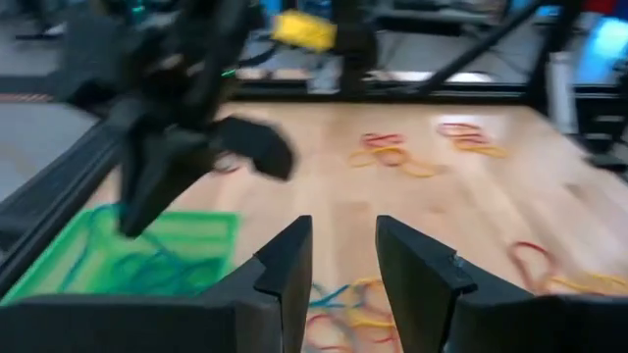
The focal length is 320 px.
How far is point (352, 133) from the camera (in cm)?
53.4
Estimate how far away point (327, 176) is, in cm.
44.1
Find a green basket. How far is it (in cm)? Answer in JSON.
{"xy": [171, 263], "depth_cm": 31.6}
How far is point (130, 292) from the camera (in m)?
0.294
